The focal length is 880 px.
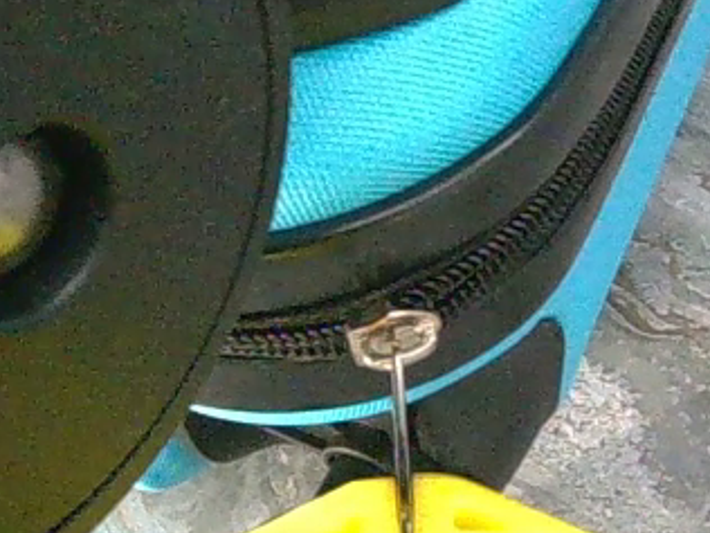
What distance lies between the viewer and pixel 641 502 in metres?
0.214

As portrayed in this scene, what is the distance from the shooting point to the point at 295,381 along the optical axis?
11.4cm

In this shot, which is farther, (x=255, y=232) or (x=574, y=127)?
(x=574, y=127)

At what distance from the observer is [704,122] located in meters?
0.282

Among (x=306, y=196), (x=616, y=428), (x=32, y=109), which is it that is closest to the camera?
(x=32, y=109)

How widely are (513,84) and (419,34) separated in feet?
0.049

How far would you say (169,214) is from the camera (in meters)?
0.071

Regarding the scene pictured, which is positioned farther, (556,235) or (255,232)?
(556,235)

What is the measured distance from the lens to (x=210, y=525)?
234mm

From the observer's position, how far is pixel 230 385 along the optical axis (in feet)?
0.375

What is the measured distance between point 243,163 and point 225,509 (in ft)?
0.578

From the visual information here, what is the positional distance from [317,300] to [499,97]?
0.108ft

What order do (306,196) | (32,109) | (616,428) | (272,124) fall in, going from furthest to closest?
1. (616,428)
2. (306,196)
3. (272,124)
4. (32,109)

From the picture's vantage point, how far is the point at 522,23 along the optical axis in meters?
0.101

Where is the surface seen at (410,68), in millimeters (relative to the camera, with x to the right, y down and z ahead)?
(6, -22, 97)

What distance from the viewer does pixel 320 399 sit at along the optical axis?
0.116 metres

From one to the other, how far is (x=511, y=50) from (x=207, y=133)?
0.150 ft

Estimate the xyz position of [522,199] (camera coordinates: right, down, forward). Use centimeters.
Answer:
(2.2, -0.9, 11.3)

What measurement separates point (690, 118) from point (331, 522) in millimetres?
242

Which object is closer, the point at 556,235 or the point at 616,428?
the point at 556,235

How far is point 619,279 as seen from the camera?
0.829 ft

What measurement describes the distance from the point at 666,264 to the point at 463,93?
0.172 m

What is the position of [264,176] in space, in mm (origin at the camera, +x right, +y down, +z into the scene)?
(-8, -8, 79)
